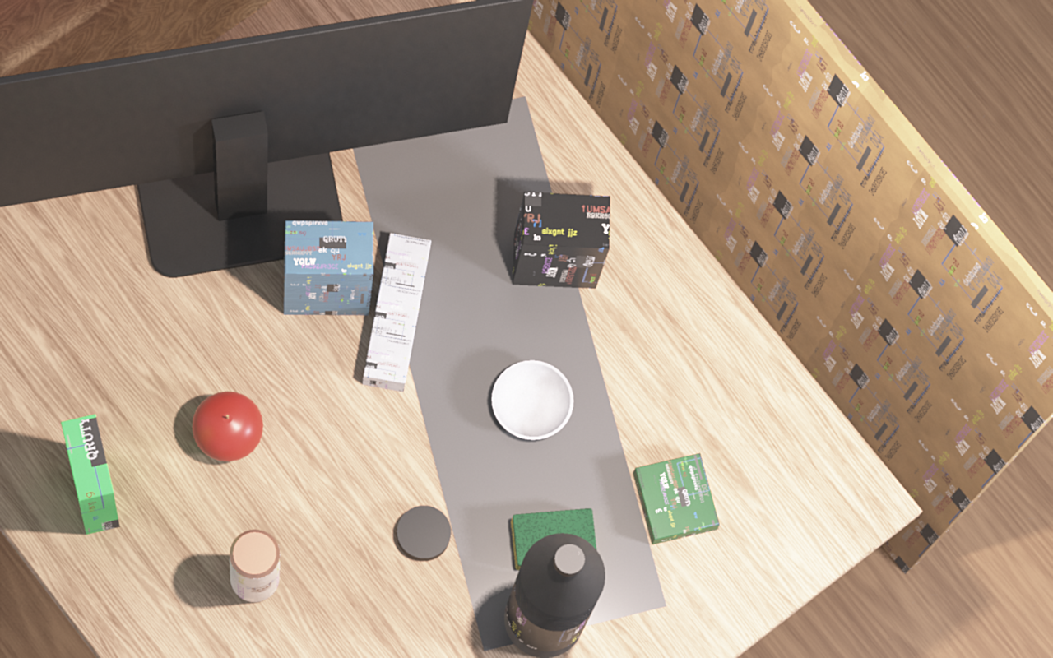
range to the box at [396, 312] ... 3.67 m
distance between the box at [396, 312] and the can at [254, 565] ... 0.36 m
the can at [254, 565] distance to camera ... 3.49 m
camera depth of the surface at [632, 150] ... 4.29 m
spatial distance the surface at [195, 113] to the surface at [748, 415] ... 0.73 m
